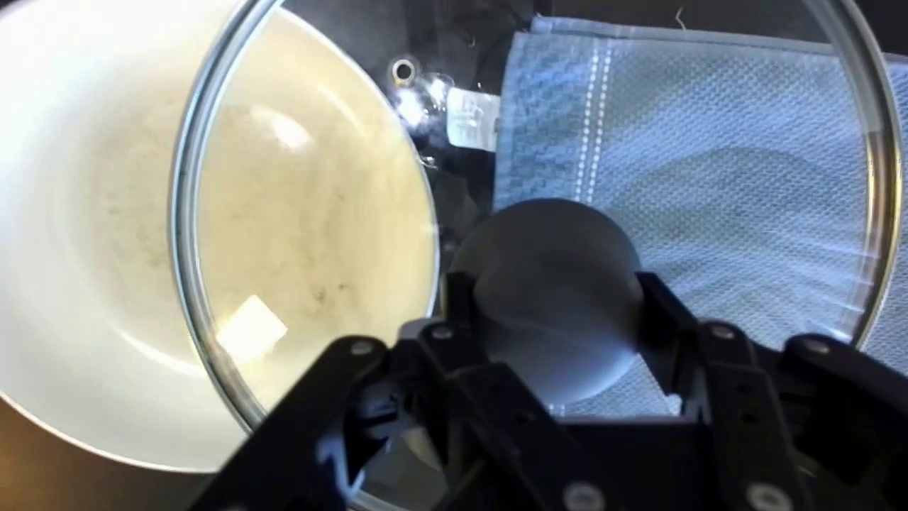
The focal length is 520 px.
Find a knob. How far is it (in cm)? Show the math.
Location: (550, 238)
Endpoints: (520, 202), (599, 392)
Apparent size = √((599 − 520)² + (392 − 202)²) = 206 px
Real size ≈ 6.2 cm
Distance = focal length × real size / apparent size = 520 × 6.2 / 206 = 15.7 cm
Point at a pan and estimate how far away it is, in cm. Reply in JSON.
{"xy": [91, 213], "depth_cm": 32.5}
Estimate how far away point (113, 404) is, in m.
0.313
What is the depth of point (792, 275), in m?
0.374
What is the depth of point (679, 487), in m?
0.082
